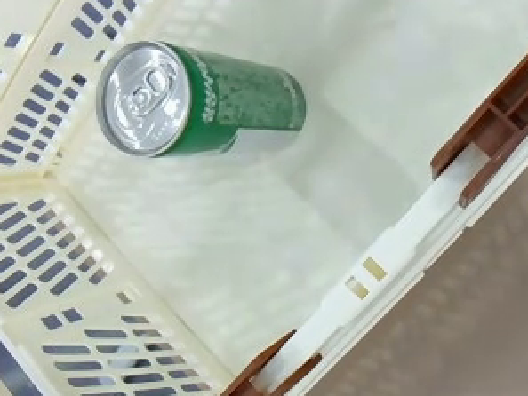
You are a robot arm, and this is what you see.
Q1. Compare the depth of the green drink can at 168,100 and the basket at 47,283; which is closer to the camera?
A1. The green drink can

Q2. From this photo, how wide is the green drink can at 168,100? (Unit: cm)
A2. About 4.6 centimeters

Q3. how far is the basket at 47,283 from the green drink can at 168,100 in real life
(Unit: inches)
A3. About 6.5 inches

